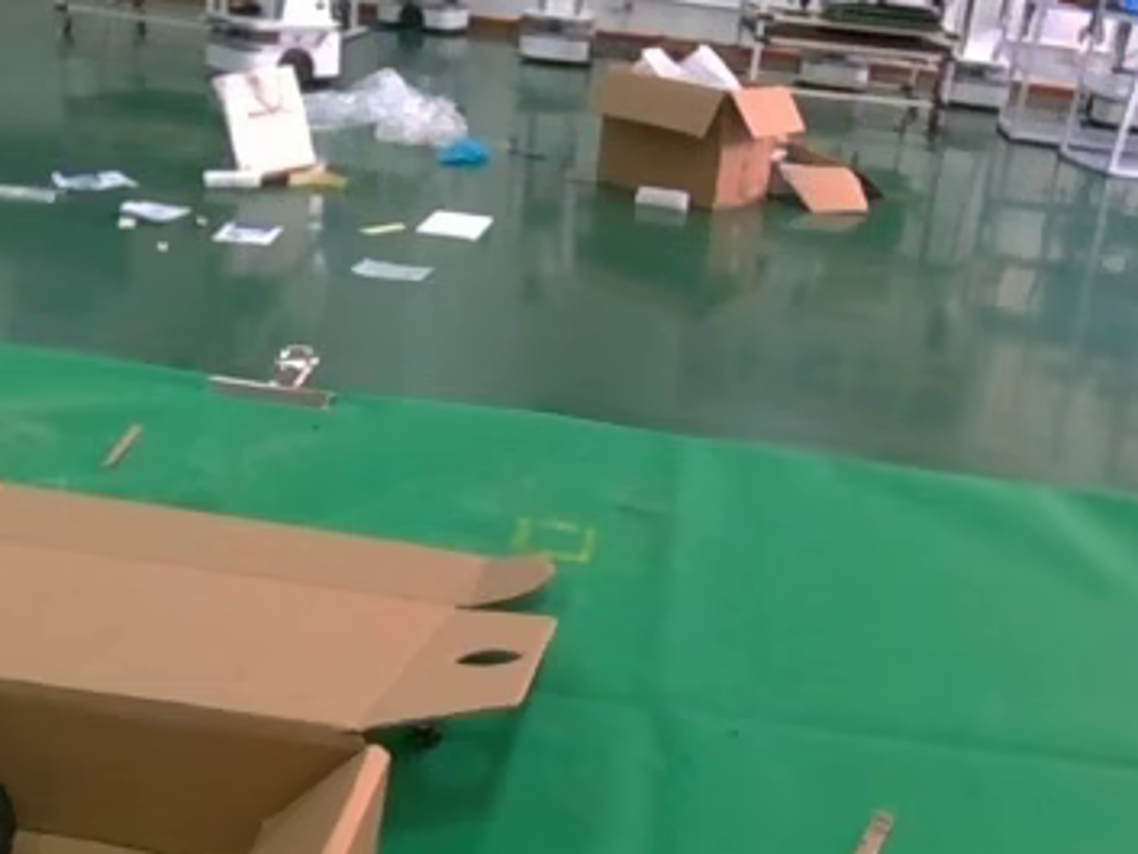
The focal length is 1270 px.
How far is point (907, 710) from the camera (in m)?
0.52
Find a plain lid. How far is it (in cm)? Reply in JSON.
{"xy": [40, 517], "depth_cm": 58.5}
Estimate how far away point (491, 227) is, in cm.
375.2
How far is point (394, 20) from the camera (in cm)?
568.3
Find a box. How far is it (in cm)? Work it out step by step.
Position in the image: (697, 140)
Edges: (602, 129), (774, 152)
Apparent size = sqrt((774 - 602)^2 + (152 - 129)^2) = 174 px
Actual size ≈ 57.0 cm
Distance = focal length * actual size / apparent size = 1270 * 57.0 / 174 = 416.0 cm
